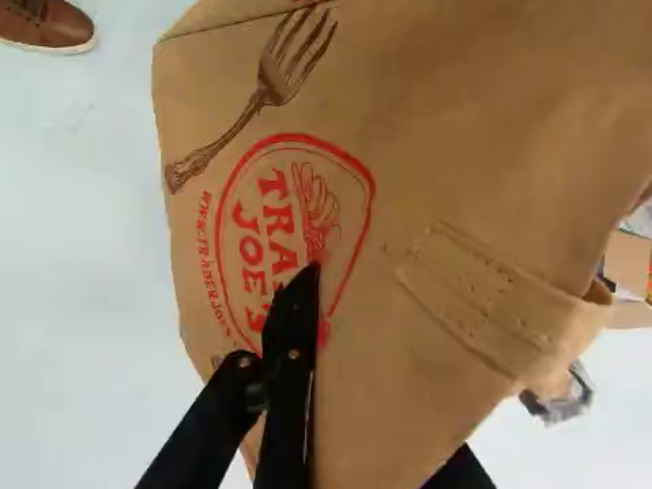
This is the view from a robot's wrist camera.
<question>From where the camera stands, is pixel (116, 337) or pixel (614, 462) closer?</question>
<answer>Pixel (116, 337).</answer>
<question>Now find how far pixel (21, 456) is from pixel (17, 478). (in m)</question>
<answer>0.037 metres.</answer>
<question>What's the distance to pixel (56, 209) from the camera position? (in m)</question>
<answer>0.572 metres.</answer>
<question>What's the z-distance of pixel (17, 478) from the camera? (in m)</question>
<answer>0.540 metres.</answer>
<question>How far away from the viewer does pixel (520, 474) sit? (in m)</question>
<answer>1.323 metres.</answer>
<question>Tell me how far it is between pixel (483, 461) and pixel (116, 337). (in m)</question>
<answer>1.269 metres.</answer>
<question>Say how far pixel (56, 209) is from pixel (614, 462). (in m)</question>
<answer>2.679 metres.</answer>
<question>Does pixel (483, 461) appear closer to the camera than pixel (21, 456) in this picture? True or false?</question>
<answer>False.</answer>
